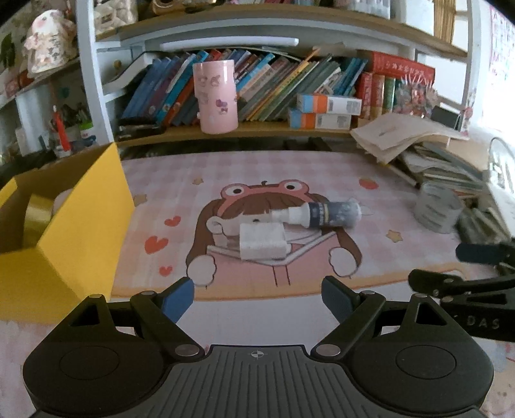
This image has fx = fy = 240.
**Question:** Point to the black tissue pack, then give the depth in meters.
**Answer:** No black tissue pack in this image

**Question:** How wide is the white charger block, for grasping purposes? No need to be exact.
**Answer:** 0.05 metres

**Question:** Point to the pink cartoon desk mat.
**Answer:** (257, 179)

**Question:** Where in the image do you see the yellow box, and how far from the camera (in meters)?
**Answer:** (64, 231), 0.16 metres

